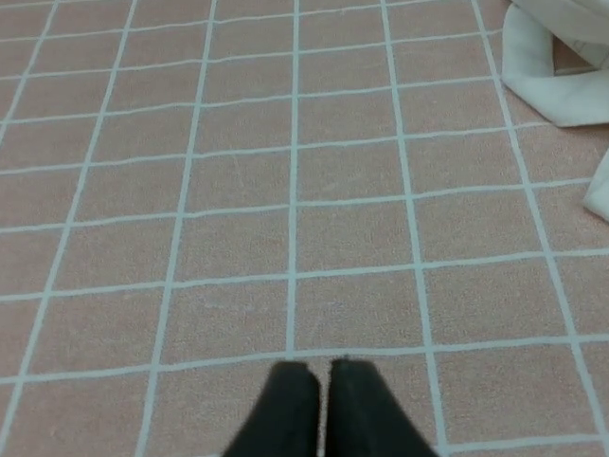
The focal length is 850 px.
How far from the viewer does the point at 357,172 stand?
36.3 centimetres

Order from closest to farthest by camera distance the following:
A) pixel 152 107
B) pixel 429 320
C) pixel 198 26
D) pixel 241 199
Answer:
pixel 429 320
pixel 241 199
pixel 152 107
pixel 198 26

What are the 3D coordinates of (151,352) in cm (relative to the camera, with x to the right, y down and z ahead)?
(-5.5, 4.4, 30.5)

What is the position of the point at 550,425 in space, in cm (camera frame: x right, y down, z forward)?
(7.6, 6.0, 26.4)

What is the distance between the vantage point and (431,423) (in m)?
0.27

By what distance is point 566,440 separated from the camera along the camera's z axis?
0.26 m

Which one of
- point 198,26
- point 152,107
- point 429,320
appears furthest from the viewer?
point 198,26

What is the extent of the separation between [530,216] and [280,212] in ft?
0.33

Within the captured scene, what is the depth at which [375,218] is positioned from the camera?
13.40 inches

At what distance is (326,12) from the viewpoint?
18.17 inches

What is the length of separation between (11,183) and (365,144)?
0.521 feet

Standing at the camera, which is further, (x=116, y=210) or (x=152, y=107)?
(x=152, y=107)

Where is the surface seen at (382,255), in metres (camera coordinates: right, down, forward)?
(0.030, 0.010, 0.325)

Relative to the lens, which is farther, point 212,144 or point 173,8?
point 173,8

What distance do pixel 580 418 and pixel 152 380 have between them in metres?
0.14

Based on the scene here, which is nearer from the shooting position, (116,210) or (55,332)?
(55,332)

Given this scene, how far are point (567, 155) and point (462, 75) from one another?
0.241 feet

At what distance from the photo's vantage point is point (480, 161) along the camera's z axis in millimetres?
359

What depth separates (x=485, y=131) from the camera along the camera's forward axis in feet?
1.22

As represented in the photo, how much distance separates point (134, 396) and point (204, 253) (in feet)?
0.22

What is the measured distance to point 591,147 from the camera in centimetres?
35.6

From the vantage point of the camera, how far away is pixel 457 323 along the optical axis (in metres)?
0.30

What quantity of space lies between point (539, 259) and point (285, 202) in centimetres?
10.4
